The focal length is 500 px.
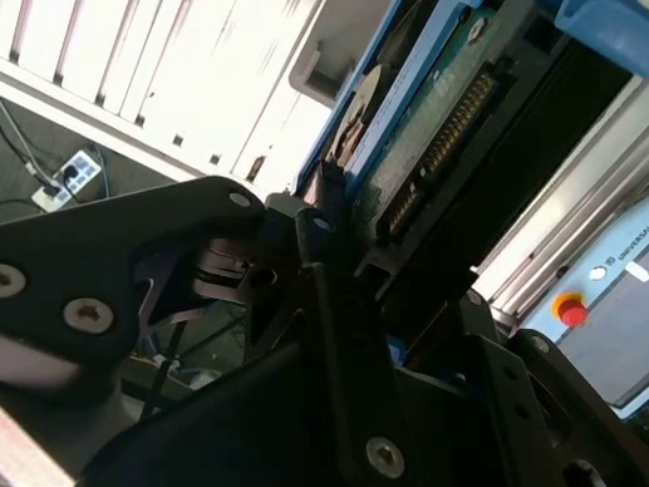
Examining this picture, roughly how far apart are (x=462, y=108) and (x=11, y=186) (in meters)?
1.634

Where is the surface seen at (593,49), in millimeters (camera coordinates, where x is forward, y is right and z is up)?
(90, 50, 36)

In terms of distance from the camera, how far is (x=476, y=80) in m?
0.101

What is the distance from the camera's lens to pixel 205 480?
5.9cm

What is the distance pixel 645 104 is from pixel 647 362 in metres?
0.322

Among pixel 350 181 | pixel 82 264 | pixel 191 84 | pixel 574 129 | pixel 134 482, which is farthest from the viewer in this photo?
pixel 191 84

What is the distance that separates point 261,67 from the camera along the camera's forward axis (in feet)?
1.515

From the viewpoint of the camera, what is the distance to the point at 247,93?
0.475 meters

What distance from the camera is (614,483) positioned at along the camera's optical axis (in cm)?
9.1

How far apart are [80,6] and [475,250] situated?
1.507 ft

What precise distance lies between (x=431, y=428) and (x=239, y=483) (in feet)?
0.116

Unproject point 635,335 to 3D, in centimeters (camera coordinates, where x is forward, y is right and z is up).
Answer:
(57.7, 37.1, -11.0)

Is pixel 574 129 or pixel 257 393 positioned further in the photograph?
pixel 574 129

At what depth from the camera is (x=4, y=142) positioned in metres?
1.379

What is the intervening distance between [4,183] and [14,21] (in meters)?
1.182

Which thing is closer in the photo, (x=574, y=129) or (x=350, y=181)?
(x=574, y=129)

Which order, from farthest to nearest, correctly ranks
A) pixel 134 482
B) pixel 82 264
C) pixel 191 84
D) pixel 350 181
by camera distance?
1. pixel 191 84
2. pixel 350 181
3. pixel 82 264
4. pixel 134 482

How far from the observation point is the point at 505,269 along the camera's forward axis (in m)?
0.573

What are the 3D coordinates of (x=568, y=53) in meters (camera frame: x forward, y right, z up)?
(0.092, 0.046, 0.036)

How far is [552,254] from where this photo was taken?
22.13 inches

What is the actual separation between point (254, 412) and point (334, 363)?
0.045 feet

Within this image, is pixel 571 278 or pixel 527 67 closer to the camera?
pixel 527 67

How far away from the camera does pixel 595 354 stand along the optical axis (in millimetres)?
594
